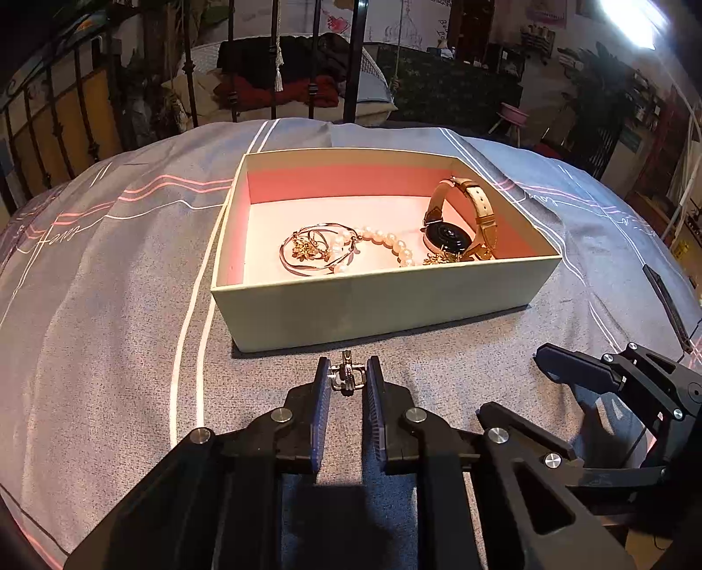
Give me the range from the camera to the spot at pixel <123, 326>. Roughly 118 millimeters from the viewpoint.
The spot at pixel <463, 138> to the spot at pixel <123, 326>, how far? approx 537 millimeters
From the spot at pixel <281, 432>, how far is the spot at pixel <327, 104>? roughly 1326 millimeters
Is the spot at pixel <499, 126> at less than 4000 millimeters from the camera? yes
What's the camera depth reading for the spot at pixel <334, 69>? Depth: 1046 millimeters.
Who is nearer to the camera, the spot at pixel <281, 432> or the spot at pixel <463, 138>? The spot at pixel <281, 432> sits closer.
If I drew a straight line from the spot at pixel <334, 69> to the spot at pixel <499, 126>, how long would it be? Just about 2077 millimeters.
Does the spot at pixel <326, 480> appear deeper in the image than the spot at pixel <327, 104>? no
